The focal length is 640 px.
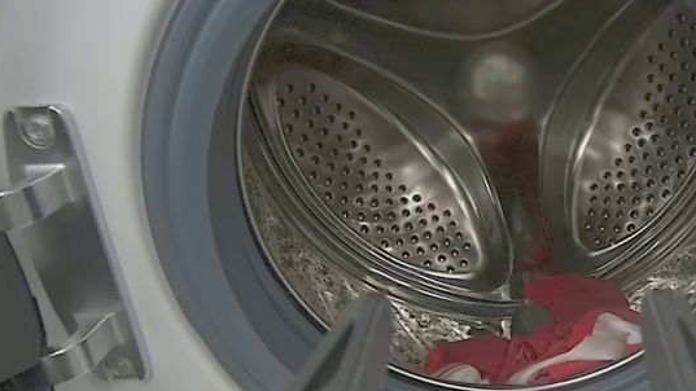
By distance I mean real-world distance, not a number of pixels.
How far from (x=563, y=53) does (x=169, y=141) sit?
1.418 feet

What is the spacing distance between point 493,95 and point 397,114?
0.099 m

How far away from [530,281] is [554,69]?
23.8 cm

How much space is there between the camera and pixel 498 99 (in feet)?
2.112

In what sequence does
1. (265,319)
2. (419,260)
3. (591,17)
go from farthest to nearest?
(419,260) → (591,17) → (265,319)

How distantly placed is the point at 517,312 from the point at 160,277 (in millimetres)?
414

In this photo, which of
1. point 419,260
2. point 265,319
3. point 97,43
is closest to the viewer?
point 97,43

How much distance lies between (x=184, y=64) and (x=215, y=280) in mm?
103

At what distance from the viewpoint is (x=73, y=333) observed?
0.354m

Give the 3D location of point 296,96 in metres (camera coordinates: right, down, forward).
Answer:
(-0.049, -0.100, 0.709)

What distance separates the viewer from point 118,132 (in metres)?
0.320

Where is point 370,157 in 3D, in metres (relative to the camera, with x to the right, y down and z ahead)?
(0.024, -0.040, 0.705)

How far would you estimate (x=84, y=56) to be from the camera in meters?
0.311

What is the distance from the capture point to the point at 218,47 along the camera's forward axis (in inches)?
11.56

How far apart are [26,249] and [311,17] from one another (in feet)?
1.323

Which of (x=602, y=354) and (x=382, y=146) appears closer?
(x=602, y=354)

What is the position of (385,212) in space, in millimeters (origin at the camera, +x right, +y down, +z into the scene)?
(41, 19, 721)

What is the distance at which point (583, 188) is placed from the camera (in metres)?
0.657

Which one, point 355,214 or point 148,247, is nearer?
point 148,247

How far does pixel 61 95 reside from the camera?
31.9 centimetres

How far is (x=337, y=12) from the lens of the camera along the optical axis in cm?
66.0

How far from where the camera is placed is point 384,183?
2.337 feet
